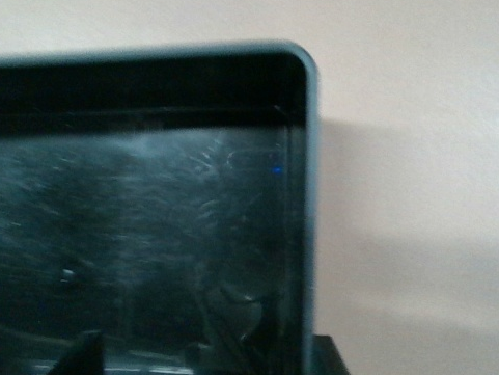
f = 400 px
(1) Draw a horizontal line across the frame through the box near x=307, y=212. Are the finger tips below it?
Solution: Yes.
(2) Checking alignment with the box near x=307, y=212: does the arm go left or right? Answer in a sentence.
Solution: In the photo, the box near x=307, y=212 is found to the right of the gripper.
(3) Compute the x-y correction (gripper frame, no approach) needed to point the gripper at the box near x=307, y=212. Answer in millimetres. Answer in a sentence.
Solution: To center the box near x=307, y=212 on the tool axis, the gripper moves 47 millimeters to the right and 50 millimeters up.
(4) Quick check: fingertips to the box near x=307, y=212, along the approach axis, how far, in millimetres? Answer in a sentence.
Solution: The approach-axis offset between the TCP and the box near x=307, y=212 is 44 millimeters.
